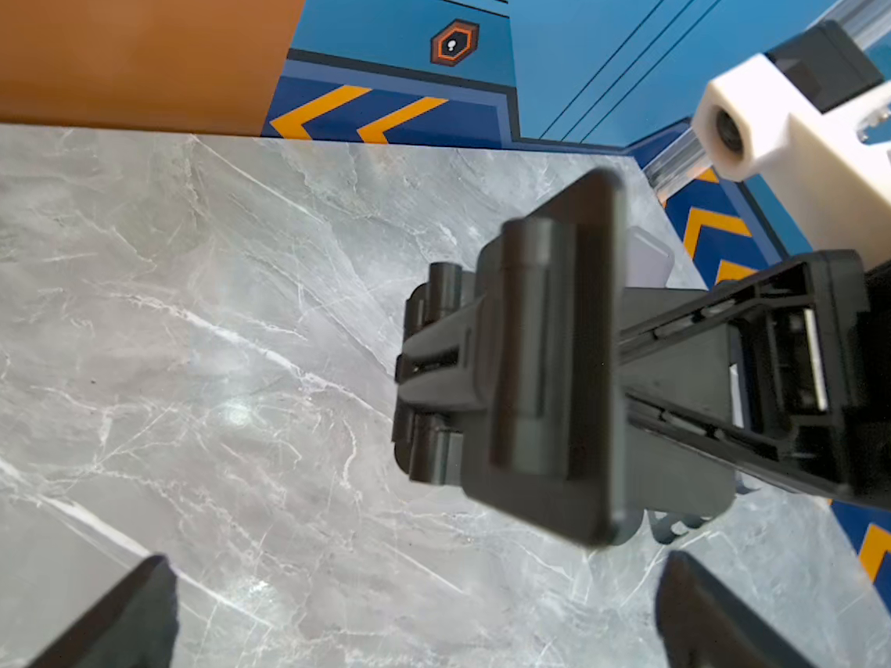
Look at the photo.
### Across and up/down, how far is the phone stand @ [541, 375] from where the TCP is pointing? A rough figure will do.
23 mm right and 28 mm up, roughly.

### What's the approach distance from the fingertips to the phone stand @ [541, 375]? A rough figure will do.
Roughly 21 mm ahead of the tips.

